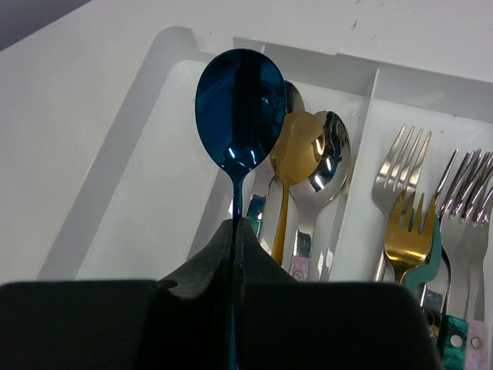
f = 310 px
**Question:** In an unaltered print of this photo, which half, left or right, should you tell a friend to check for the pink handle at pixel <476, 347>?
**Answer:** Right.

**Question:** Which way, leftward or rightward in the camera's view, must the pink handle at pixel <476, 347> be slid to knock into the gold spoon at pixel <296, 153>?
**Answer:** Leftward.

